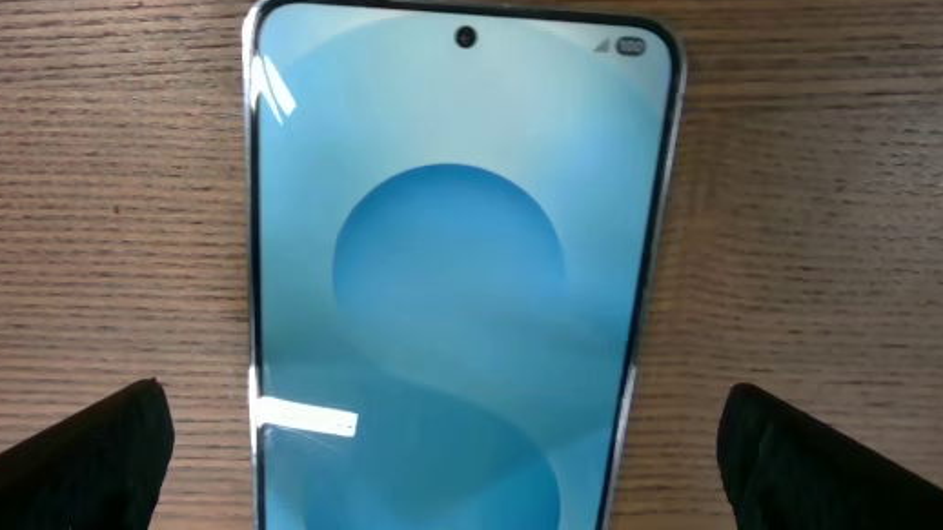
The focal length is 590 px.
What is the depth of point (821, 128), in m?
0.106
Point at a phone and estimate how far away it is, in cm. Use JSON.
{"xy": [463, 121], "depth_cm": 9.7}
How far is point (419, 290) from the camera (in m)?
0.105
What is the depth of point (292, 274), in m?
0.106
